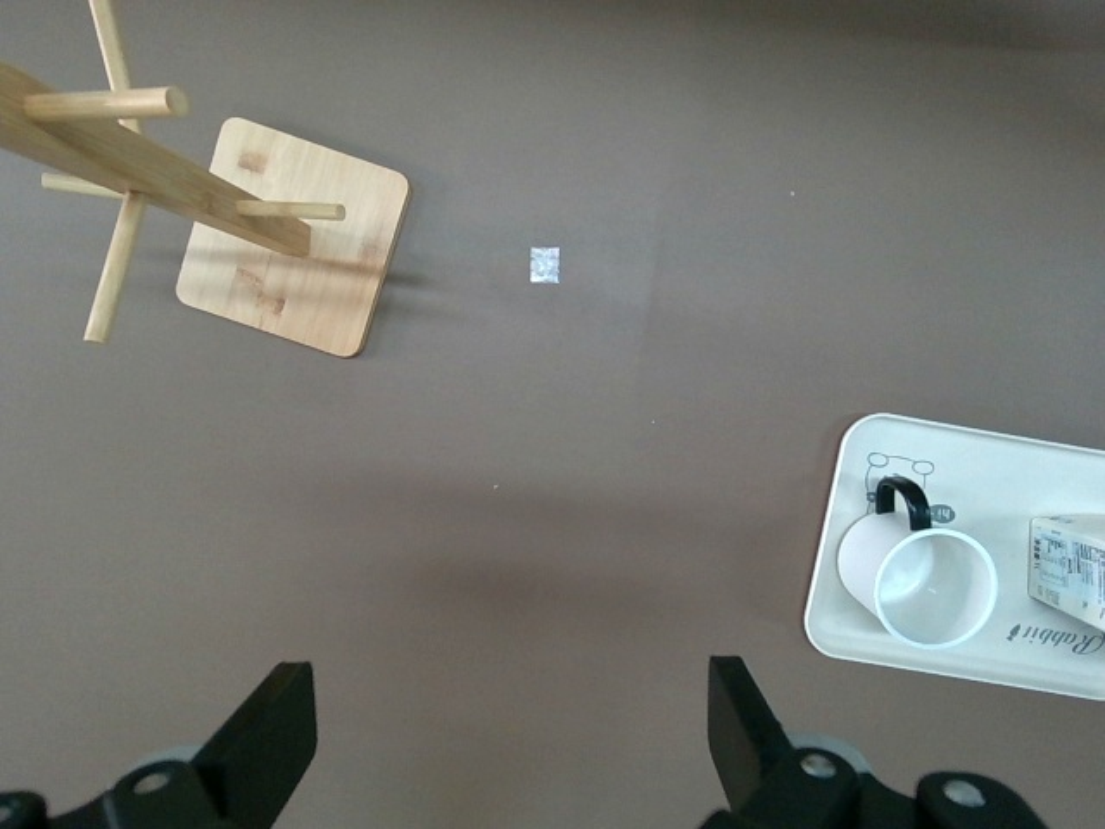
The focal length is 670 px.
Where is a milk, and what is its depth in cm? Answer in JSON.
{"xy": [1069, 563], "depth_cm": 54.5}
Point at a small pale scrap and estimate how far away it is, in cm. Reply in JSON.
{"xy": [548, 265], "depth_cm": 56.8}
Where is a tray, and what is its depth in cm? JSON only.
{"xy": [862, 501], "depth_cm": 58.4}
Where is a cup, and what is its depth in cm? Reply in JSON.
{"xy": [924, 584], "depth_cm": 58.8}
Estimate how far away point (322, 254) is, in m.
0.560
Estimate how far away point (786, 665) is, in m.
0.599
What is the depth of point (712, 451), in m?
0.581
